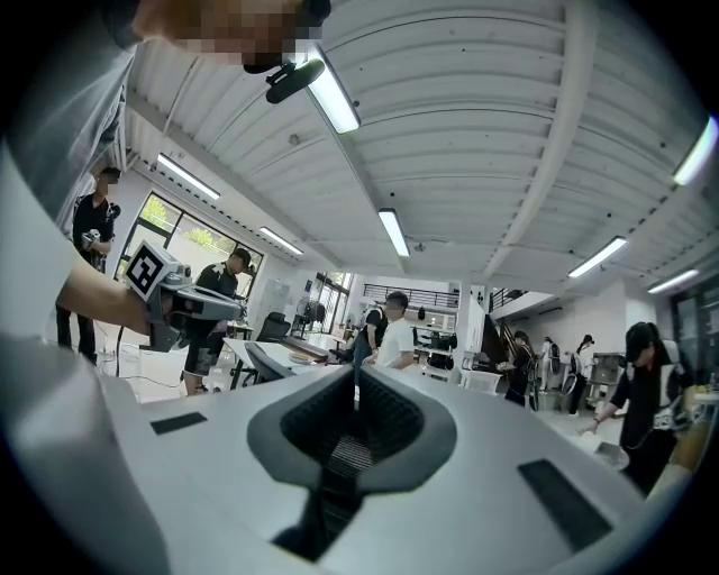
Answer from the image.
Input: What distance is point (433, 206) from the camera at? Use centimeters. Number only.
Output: 203.1
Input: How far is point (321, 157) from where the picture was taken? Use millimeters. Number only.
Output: 1642
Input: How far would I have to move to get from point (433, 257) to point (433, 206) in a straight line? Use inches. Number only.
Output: 63.9
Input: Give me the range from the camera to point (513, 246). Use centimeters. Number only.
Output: 193.5
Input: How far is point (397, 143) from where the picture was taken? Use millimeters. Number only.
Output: 1316
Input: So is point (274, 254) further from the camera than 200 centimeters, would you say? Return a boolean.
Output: True
